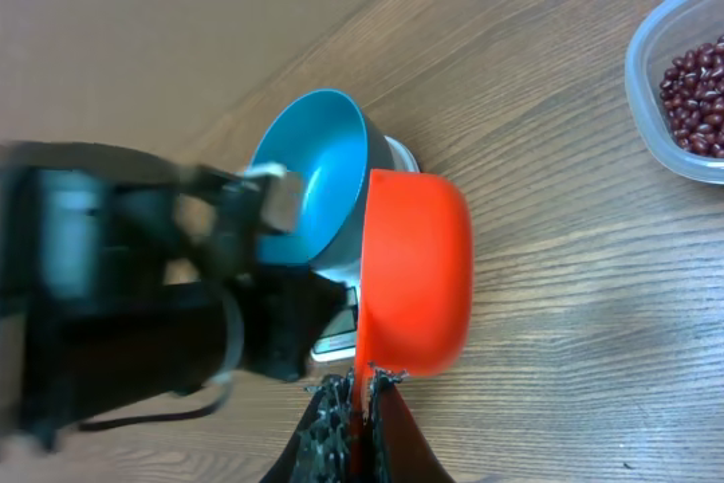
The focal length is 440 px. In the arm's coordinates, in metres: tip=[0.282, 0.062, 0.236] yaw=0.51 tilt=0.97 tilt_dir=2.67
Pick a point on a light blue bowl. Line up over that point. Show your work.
Light blue bowl: at (323, 140)
Going straight down, the gripper lands at: (614, 393)
Offset right in the picture ~ -0.219 m
Offset up in the picture ~ 0.244 m
Picture right, in the arm's axes = (cos(yaw), sin(yaw)) = (cos(0.51), sin(0.51)) = (0.873, 0.488)
Picture up, in the arm's axes = (-sin(yaw), cos(yaw)) = (-0.488, 0.873)
Move = offset right * picture right + offset up * picture up = -0.219 * (0.873, 0.488) + 0.244 * (-0.488, 0.873) = (-0.310, 0.106) m
Target = tip + move = (0.282, 0.062) + (-0.310, 0.106) = (-0.028, 0.168) m
Distance to move = sqrt((-0.310)**2 + 0.106**2) = 0.328 m
Lined up before the move (within 0.02 m)? 0.328 >= 0.02, so no
